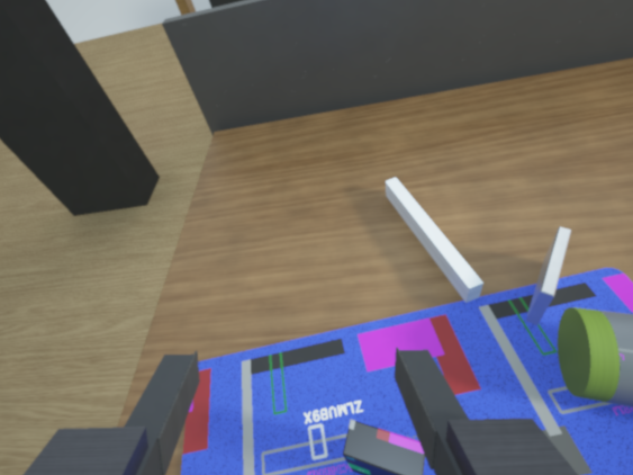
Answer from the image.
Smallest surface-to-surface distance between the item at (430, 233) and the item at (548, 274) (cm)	3.9
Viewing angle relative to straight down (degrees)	41
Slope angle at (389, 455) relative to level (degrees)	0
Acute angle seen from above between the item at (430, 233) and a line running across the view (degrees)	71
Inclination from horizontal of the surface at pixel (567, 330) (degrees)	90
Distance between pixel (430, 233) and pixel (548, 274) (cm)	10.5
